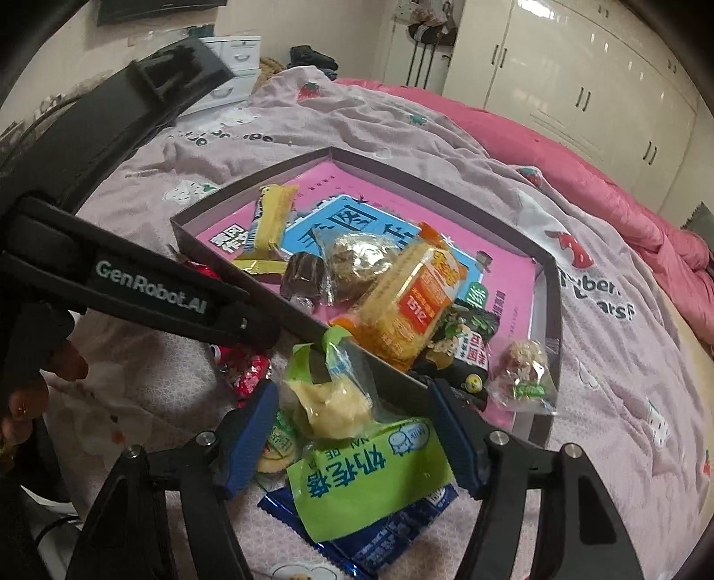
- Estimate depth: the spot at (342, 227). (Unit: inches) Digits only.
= 9.5
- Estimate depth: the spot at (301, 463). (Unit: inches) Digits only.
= 4.3
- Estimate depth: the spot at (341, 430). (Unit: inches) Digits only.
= 4.0
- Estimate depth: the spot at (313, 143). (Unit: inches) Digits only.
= 13.8
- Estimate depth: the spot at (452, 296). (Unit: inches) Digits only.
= 6.6
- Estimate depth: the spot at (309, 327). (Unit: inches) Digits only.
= 5.7
